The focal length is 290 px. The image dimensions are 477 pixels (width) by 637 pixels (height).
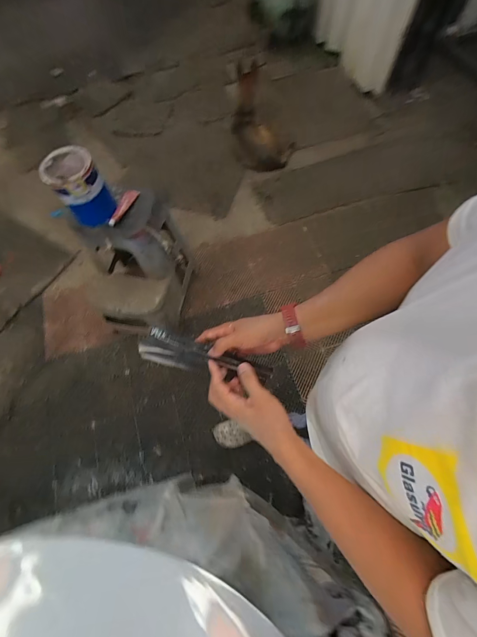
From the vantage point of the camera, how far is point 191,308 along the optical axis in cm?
159.7

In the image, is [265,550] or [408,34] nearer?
[265,550]

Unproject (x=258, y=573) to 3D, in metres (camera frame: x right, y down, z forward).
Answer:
(0.047, 0.602, 0.674)

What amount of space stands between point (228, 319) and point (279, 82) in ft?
6.319

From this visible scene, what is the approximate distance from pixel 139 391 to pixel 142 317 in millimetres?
381

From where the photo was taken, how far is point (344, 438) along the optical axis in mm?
376

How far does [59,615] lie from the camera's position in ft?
1.689

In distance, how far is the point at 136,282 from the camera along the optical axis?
1.288 m

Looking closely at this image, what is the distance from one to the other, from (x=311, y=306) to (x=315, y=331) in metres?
0.041

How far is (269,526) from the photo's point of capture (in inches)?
32.18

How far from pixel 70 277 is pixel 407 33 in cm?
264.1

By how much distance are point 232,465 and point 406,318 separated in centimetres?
122.3

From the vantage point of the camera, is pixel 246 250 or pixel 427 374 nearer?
pixel 427 374

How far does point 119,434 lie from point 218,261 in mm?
1045

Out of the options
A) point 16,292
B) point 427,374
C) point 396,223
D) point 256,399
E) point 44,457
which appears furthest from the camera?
point 396,223

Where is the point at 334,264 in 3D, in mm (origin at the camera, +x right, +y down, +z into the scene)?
(559, -311, 1652)

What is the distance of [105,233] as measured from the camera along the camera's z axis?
42.49 inches

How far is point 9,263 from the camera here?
163.2cm

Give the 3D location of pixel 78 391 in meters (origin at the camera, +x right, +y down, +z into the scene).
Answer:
(-0.822, 0.372, 1.466)

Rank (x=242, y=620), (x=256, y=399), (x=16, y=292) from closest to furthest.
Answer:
(x=256, y=399), (x=242, y=620), (x=16, y=292)

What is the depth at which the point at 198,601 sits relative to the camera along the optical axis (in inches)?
20.40

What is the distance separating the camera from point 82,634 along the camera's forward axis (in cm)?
49.9

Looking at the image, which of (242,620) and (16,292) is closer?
(242,620)
